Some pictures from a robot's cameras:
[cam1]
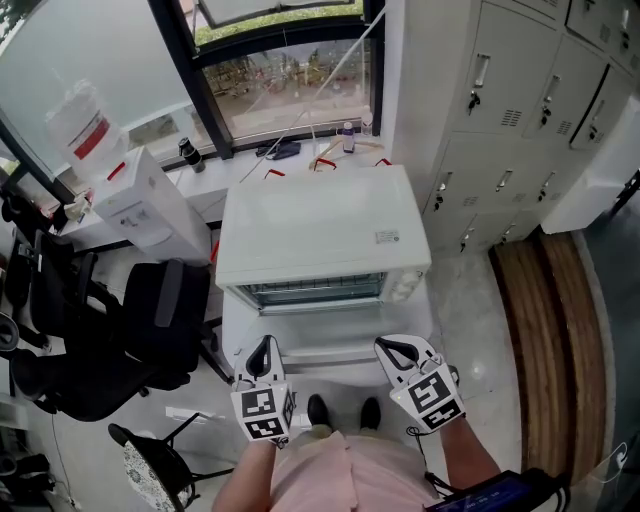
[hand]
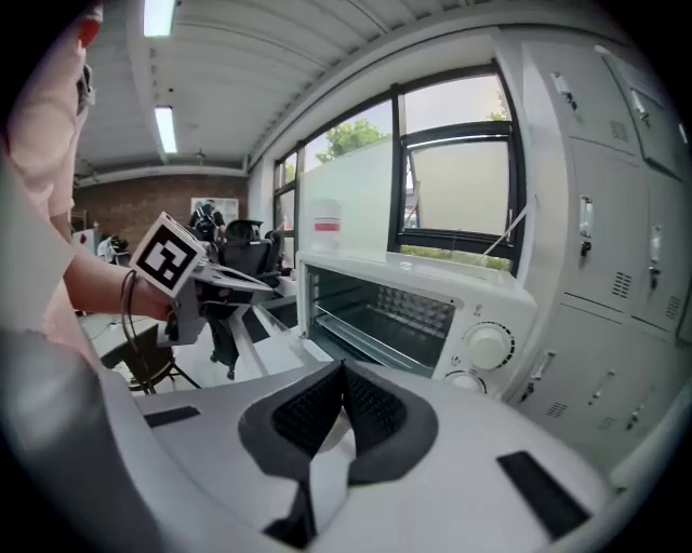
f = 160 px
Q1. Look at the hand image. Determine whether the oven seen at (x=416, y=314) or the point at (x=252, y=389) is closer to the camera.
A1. the point at (x=252, y=389)

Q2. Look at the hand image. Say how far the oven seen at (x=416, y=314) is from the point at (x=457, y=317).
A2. 12.3 in

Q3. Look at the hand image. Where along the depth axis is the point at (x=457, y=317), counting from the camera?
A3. 6.0 in

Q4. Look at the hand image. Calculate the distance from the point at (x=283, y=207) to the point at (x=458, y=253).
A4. 113.0 in

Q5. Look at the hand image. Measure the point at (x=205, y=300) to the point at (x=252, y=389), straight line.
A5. 6.8 in

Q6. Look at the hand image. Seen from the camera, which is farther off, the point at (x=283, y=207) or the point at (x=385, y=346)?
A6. the point at (x=283, y=207)

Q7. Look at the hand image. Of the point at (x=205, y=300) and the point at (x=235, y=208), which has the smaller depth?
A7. the point at (x=205, y=300)

